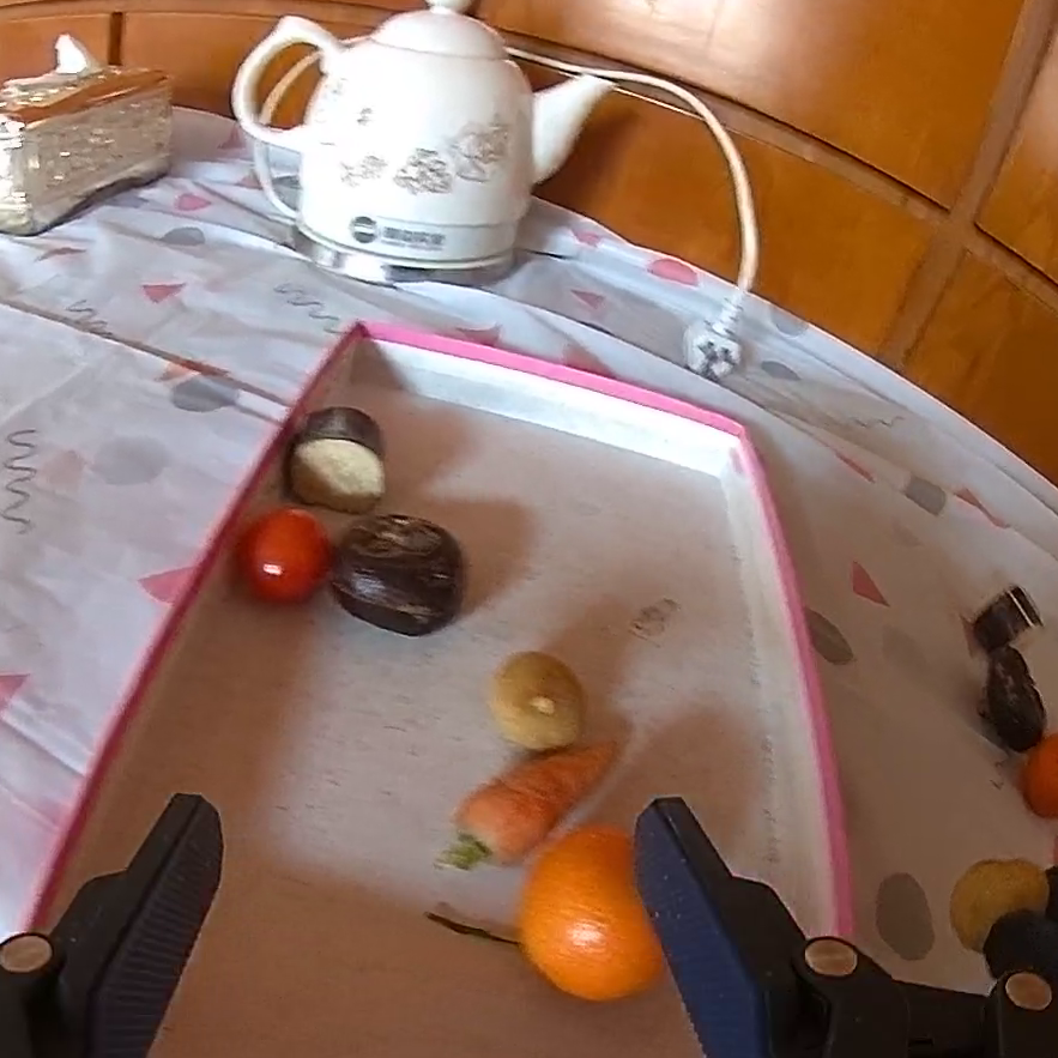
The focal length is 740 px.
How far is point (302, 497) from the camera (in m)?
0.259
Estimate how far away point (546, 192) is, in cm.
49.0
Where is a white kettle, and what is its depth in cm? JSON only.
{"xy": [421, 146], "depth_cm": 35.4}
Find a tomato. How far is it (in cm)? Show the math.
Location: (282, 551)
Edges: (245, 582), (324, 532)
Size in pixels = sqrt((324 - 245)^2 + (582 - 532)^2) = 93 px
Actual size: about 2.8 cm
Distance = focal length * actual size / size in pixels = 740 * 2.8 / 93 = 22.3 cm
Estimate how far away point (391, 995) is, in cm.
15.5
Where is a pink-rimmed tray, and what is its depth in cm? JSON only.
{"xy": [614, 519], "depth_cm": 28.7}
